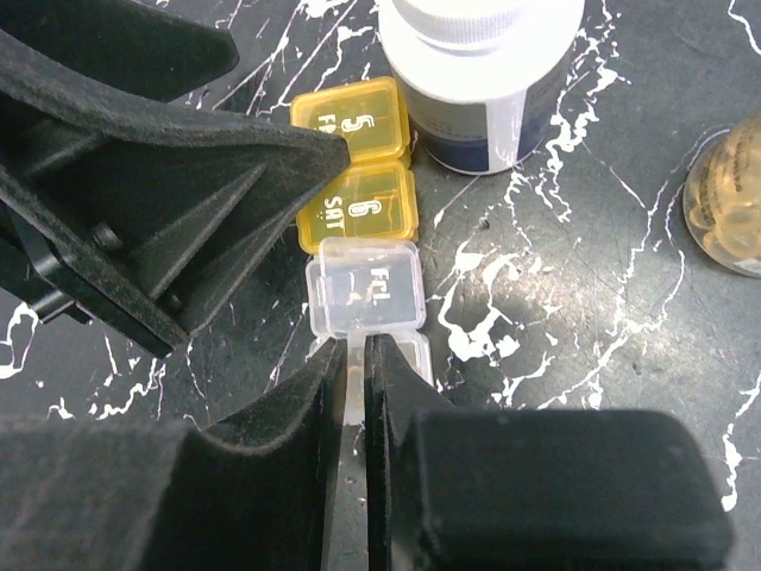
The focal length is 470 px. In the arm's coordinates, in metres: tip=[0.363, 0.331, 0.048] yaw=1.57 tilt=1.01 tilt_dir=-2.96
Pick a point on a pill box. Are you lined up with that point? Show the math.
Pill box: pixel (358, 156)
Going straight down, the gripper lands at: (362, 342)
Gap right in the image ≈ 0.000 m
Gap up in the image ≈ 0.063 m
Image right, in the arm's axes = (cos(yaw), sin(yaw)) = (cos(1.57), sin(1.57)) = (0.001, 1.000)
Image up, in the arm's axes = (-sin(yaw), cos(yaw)) = (-1.000, 0.001)
Move = gap right · image right + gap up · image up = 0.000 · (0.001, 1.000) + 0.063 · (-1.000, 0.001) = (-0.063, 0.000) m
Goal = tip + move = (0.363, 0.331) + (-0.063, 0.000) = (0.300, 0.331) m
Distance to move = √((-0.063)² + 0.000²) = 0.063 m
Lined up (within 0.02 m)? 0.063 ≥ 0.02, so no
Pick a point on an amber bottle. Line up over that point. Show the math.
Amber bottle: pixel (728, 202)
Going straight down, the gripper lands at: (362, 342)
Gap right in the image ≈ 0.107 m
Gap up in the image ≈ 0.037 m
Image right, in the arm's axes = (cos(yaw), sin(yaw)) = (cos(1.57), sin(1.57)) = (0.001, 1.000)
Image up, in the arm's axes = (-sin(yaw), cos(yaw)) = (-1.000, 0.001)
Move = gap right · image right + gap up · image up = 0.107 · (0.001, 1.000) + 0.037 · (-1.000, 0.001) = (-0.037, 0.107) m
Goal = tip + move = (0.363, 0.331) + (-0.037, 0.107) = (0.326, 0.438) m
Distance to move = √((-0.037)² + 0.107²) = 0.113 m
Lined up already (within 0.02 m)? 0.113 ≥ 0.02, so no
